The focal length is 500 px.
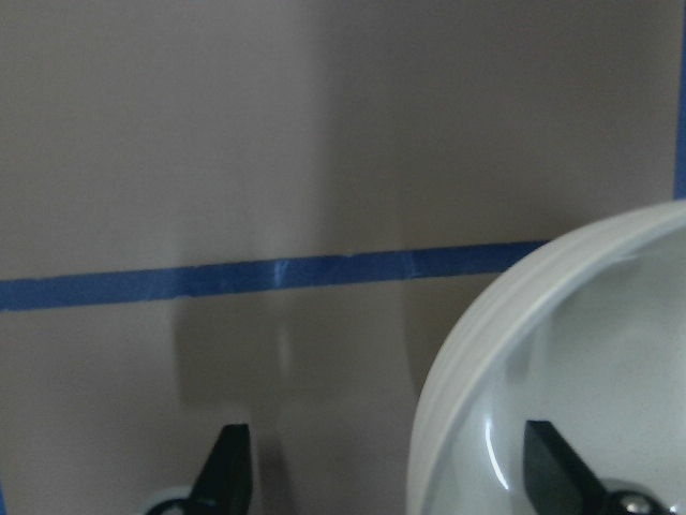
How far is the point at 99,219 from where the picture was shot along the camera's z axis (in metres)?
0.153

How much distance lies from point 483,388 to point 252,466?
8.4 cm

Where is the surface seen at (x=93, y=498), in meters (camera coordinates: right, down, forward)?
(-0.086, 0.081, 0.169)

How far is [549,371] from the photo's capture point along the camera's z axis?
0.552 feet

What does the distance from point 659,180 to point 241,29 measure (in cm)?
14.7

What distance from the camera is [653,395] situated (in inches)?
6.82

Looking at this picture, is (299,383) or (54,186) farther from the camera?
(299,383)

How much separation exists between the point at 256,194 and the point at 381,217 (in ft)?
0.133

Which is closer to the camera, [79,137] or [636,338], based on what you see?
[79,137]

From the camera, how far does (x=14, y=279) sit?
0.501 feet

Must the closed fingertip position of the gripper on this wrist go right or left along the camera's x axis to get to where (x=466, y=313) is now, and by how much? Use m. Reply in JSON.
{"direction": "right", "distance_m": 0.029}

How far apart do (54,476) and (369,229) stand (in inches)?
5.29

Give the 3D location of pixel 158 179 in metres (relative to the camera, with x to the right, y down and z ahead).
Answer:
(-0.058, -0.025, 0.153)

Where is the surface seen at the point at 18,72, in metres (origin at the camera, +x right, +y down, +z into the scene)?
(-0.095, -0.054, 0.143)

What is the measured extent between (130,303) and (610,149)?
0.166 metres

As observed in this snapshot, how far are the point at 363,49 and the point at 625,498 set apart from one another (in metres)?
0.136

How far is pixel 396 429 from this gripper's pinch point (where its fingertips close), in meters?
0.018

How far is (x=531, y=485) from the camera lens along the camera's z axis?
0.151m

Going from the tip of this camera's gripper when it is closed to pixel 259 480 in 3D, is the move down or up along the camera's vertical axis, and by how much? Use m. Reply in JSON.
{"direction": "down", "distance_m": 0.020}

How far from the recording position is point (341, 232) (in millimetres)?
162

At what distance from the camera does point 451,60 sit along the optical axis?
15.6 centimetres

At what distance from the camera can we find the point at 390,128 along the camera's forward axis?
157mm

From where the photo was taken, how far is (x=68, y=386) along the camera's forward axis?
16.1 centimetres

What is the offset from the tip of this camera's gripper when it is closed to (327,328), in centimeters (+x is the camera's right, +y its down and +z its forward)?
(-1.9, -3.4, 0.7)
